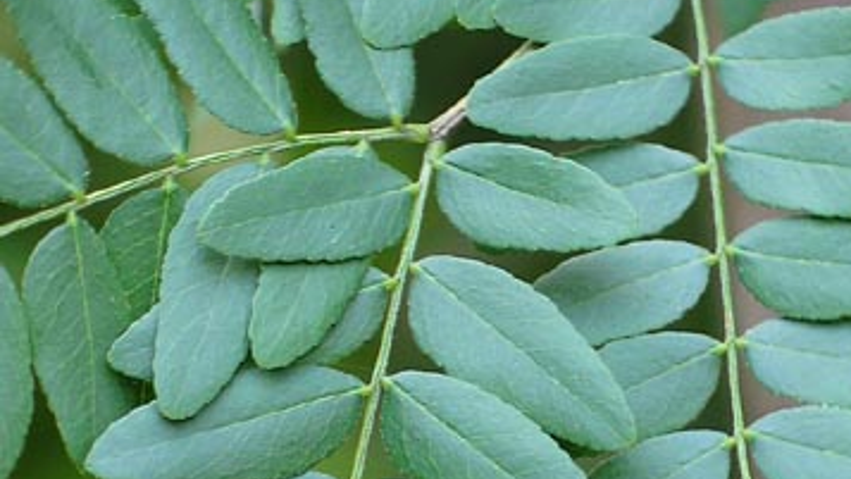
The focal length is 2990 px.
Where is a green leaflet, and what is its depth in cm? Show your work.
Location: (234, 432)
Edge pixels: (91, 468), (358, 403)
Span in pixels = √((358 − 91)² + (468 − 403)²) = 275 px
Actual span ≈ 2.6 cm
Depth = focal length × actual span ÷ span in pixels = 2990 × 2.6 ÷ 275 = 28.3 cm
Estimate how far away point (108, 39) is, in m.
0.29
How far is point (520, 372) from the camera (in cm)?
28.4
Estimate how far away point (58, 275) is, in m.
0.29
